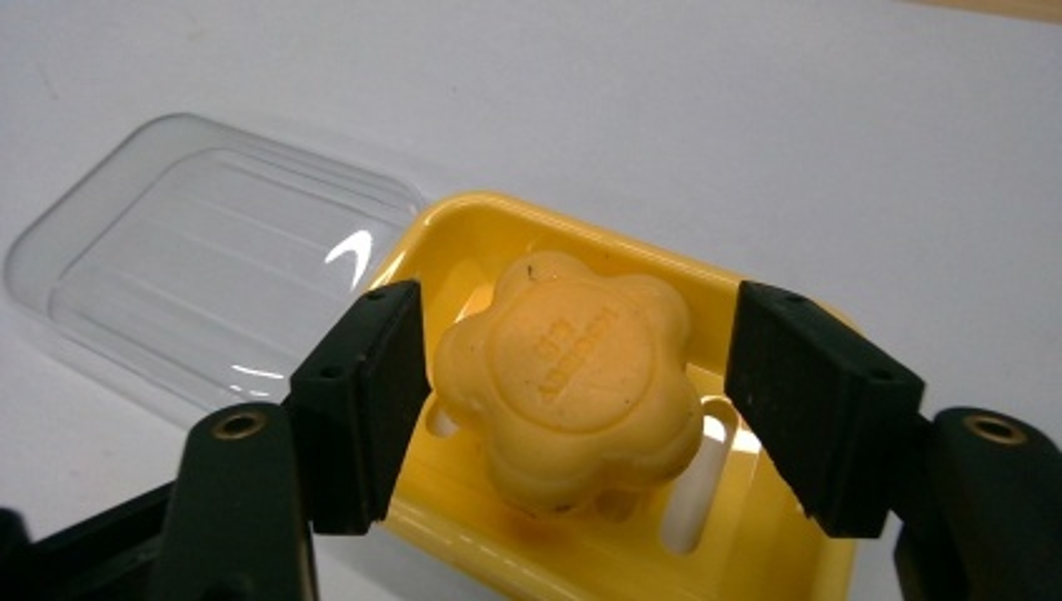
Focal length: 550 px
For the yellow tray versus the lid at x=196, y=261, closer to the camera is the yellow tray.
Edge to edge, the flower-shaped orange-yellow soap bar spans 5.7cm.
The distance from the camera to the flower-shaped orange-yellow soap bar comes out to 12.0cm.
